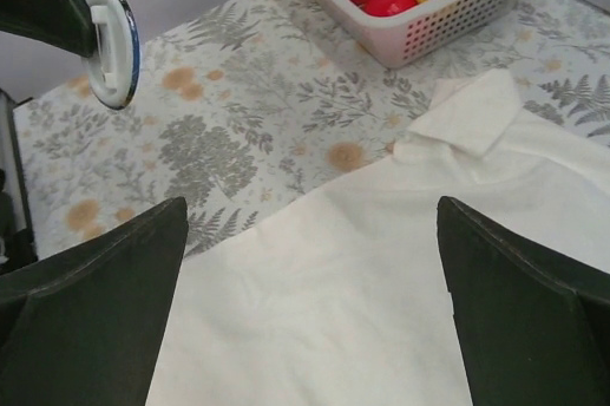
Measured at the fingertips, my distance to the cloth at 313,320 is 27.9 cm.
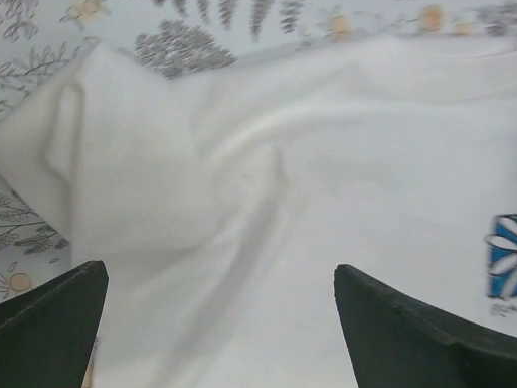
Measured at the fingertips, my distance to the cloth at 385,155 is 17.7 cm.
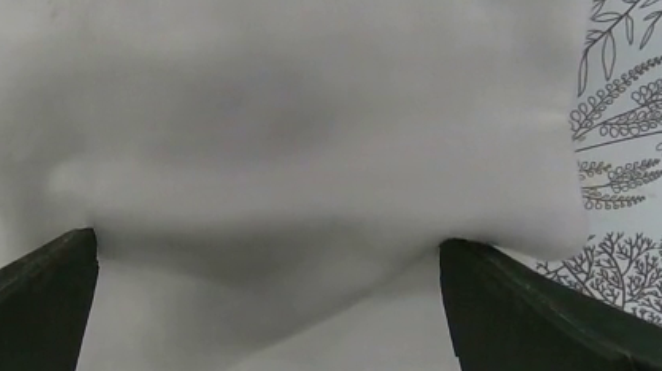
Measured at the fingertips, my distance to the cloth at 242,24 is 5.3 cm.
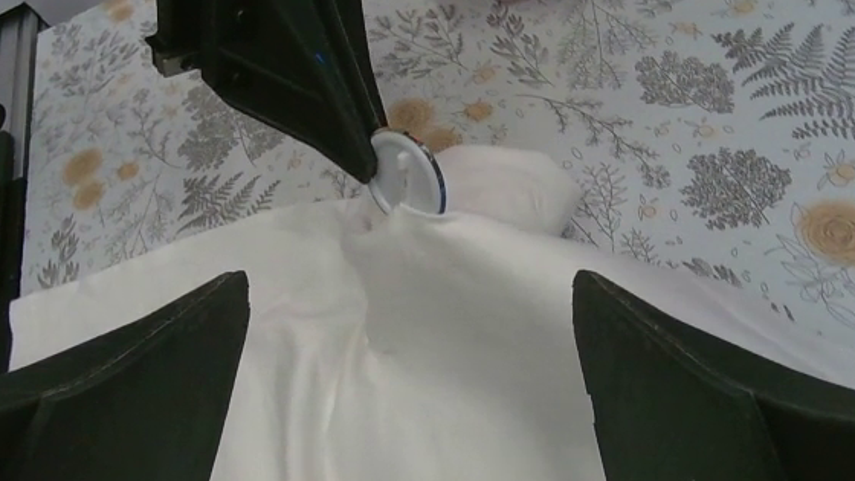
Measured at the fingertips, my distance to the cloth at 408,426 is 21.0 cm.
